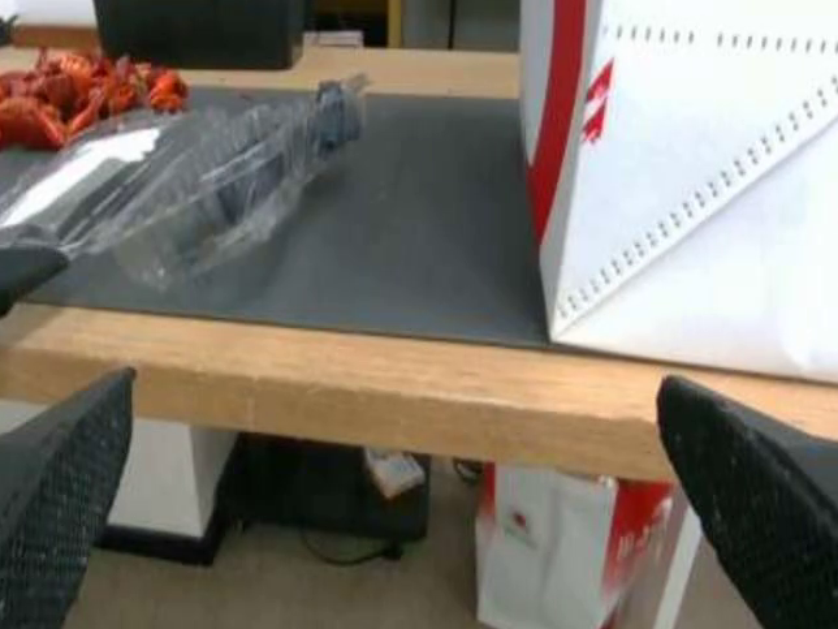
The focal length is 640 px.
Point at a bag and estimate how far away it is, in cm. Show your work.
Position in the image: (561, 539)
Endpoints: (477, 554), (631, 580)
Apparent span = √((631 - 477)² + (580 - 554)²) = 156 px
Physical span ≈ 25.6 cm
Distance = focal length · physical span / apparent span = 640 · 25.6 / 156 = 105.0 cm
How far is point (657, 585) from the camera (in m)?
1.032
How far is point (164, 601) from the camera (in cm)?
123.1
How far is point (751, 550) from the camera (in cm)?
9.5
